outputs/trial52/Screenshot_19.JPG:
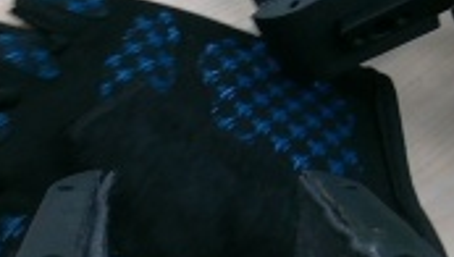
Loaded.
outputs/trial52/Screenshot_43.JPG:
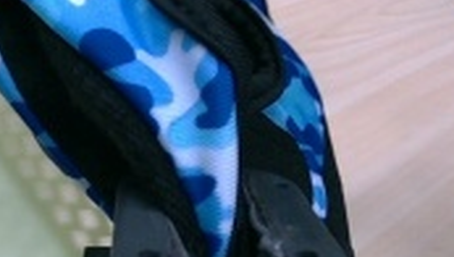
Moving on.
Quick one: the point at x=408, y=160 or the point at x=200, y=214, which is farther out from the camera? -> point at x=408, y=160
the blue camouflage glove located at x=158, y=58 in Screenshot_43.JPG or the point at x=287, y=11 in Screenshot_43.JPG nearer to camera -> blue camouflage glove located at x=158, y=58 in Screenshot_43.JPG
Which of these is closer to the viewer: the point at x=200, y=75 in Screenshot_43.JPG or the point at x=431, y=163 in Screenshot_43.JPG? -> point at x=200, y=75 in Screenshot_43.JPG
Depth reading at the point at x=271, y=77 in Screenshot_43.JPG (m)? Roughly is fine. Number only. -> 0.10
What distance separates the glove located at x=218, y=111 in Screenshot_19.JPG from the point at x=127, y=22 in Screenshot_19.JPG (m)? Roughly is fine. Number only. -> 0.04
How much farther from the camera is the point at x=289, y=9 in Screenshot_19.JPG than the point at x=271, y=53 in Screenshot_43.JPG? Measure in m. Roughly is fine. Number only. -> 0.04
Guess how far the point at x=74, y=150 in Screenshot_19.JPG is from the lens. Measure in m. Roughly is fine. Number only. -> 0.12
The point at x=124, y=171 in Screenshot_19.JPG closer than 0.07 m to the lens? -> no
